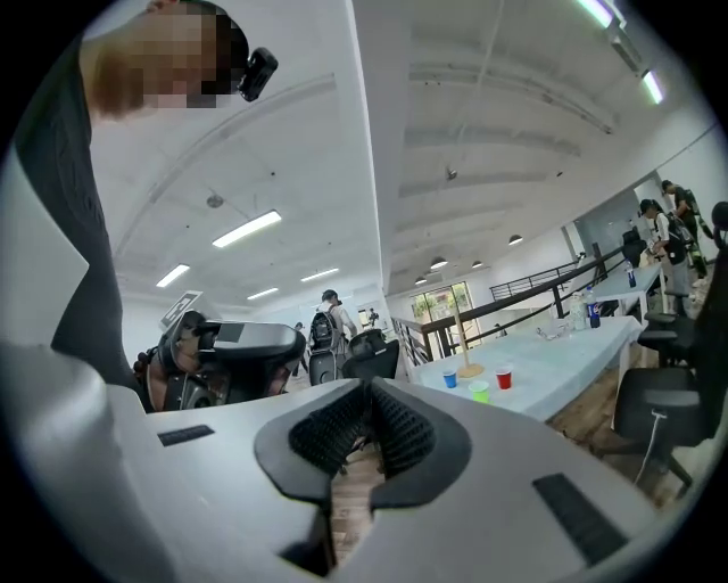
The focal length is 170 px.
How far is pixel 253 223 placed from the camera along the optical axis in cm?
221.9

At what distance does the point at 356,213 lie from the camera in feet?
12.68

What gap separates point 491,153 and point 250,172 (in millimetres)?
4520

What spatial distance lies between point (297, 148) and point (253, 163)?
714 millimetres

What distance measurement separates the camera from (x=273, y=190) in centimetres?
258.8

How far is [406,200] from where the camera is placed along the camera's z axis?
3.86 m

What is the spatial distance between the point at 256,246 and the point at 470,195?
5.81m

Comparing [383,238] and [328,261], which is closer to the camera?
[383,238]

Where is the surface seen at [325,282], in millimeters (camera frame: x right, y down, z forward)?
(-1580, -415, 6234)

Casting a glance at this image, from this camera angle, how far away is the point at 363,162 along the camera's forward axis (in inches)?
99.95

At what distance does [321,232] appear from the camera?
424.3cm

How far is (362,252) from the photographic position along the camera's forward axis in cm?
559.0

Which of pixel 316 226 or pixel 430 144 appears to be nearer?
pixel 430 144

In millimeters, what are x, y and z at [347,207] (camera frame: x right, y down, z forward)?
(-474, -1926, 3591)

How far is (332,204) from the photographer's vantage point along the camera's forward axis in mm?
3387

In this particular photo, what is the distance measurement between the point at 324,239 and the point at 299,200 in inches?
63.20

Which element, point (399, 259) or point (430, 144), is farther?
point (399, 259)

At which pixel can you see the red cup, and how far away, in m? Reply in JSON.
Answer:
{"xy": [503, 377], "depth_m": 0.566}
